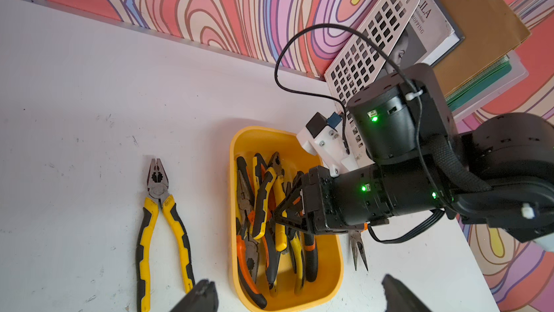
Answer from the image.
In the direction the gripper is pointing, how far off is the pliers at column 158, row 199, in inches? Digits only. 6.9
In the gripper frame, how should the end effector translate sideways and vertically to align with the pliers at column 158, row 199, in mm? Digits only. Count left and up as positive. [180, -77]
